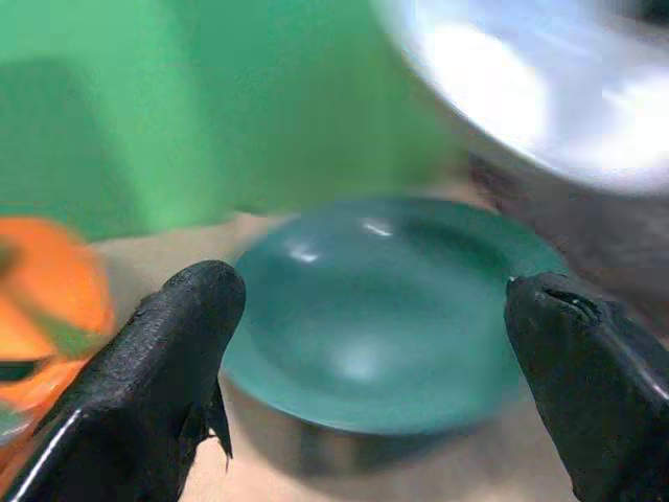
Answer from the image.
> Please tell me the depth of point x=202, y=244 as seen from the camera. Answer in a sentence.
The z-distance from the camera to point x=202, y=244 is 40.6 centimetres.
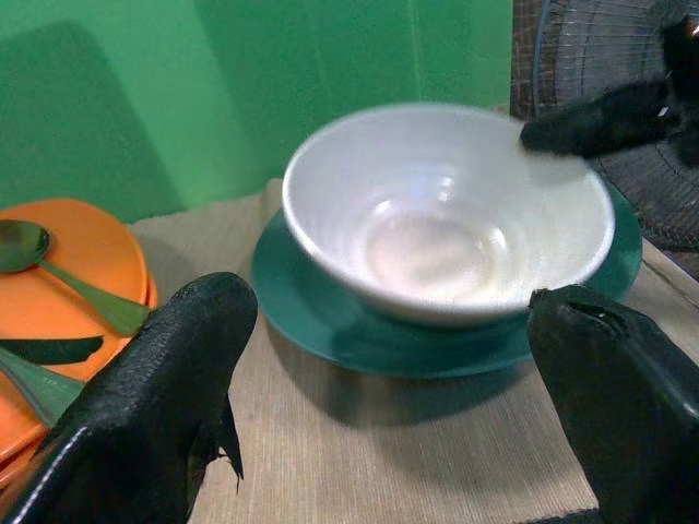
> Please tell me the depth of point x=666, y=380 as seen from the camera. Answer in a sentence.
The z-distance from the camera to point x=666, y=380 is 6.1 centimetres.
